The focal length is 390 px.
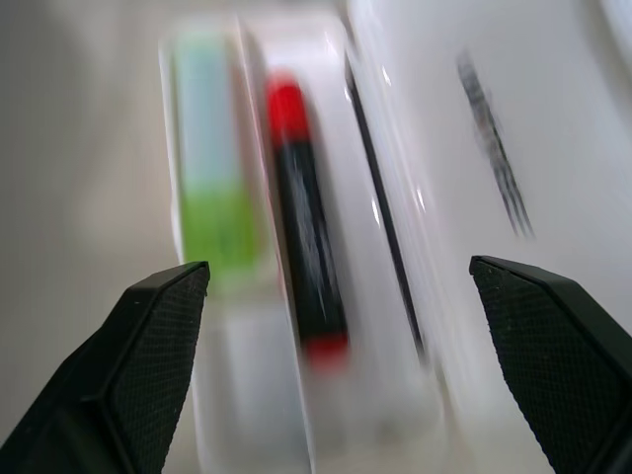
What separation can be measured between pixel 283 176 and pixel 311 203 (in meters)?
0.017

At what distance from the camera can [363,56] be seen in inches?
7.45

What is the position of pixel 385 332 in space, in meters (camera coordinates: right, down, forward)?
(0.029, 0.037, 0.152)

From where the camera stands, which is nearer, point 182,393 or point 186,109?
point 182,393

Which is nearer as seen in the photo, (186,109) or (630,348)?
(630,348)

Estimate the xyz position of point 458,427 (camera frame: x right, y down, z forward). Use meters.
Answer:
(0.053, 0.069, 0.139)

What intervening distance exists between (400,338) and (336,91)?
0.380 feet

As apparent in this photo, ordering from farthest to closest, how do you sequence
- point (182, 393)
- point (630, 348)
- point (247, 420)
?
point (247, 420) → point (182, 393) → point (630, 348)

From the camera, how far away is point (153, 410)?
0.067 m

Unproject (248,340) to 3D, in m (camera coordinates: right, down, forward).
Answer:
(-0.024, 0.040, 0.152)

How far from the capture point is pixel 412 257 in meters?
0.160

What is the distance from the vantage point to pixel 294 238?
159 mm

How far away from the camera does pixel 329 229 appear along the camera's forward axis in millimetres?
165

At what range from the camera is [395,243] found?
16.2 centimetres

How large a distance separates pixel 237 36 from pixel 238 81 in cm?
2.8

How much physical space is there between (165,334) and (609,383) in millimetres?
74

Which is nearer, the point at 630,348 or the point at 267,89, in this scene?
the point at 630,348

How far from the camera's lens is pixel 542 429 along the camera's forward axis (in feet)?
0.244

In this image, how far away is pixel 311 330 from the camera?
0.493 ft

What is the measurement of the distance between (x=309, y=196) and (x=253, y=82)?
0.066 meters

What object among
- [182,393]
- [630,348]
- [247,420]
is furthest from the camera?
[247,420]

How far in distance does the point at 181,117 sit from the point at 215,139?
2.1cm

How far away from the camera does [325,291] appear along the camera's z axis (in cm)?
15.4
